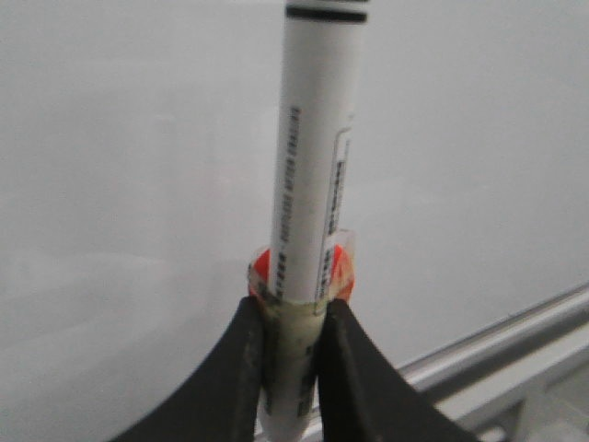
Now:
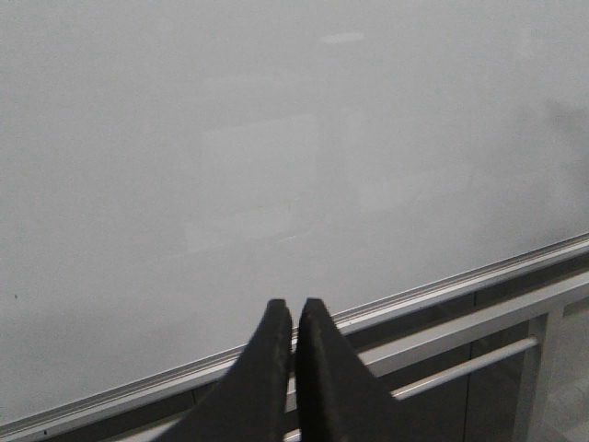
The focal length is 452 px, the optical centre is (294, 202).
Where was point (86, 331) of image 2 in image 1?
out of view
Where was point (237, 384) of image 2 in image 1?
on the gripper
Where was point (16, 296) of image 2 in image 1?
out of view
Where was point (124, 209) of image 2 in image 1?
out of view
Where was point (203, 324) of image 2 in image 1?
out of view
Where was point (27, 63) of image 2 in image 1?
out of view
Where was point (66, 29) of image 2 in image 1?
out of view
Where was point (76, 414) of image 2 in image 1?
out of view
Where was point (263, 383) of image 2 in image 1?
on the gripper
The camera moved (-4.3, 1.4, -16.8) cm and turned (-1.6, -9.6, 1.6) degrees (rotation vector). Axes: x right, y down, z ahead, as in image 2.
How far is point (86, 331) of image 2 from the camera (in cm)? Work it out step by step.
Match in image 1: out of view, so can't triangulate
Estimated depth ≈ 27.7 cm
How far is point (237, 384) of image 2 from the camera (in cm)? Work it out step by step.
Match in image 1: it moves with the camera, so can't triangulate
Estimated depth ≈ 7.5 cm
